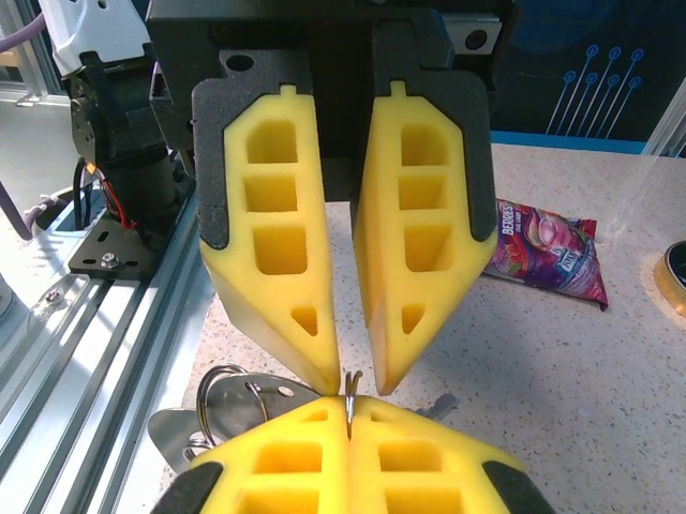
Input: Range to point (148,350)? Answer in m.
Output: ~0.312 metres
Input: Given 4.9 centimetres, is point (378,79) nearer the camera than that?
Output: no
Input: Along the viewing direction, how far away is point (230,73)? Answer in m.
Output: ~0.097 metres
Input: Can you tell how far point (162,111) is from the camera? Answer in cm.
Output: ~12.0 centimetres
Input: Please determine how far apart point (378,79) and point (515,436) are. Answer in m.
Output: ~0.265 metres
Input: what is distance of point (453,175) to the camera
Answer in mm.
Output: ~93 millimetres
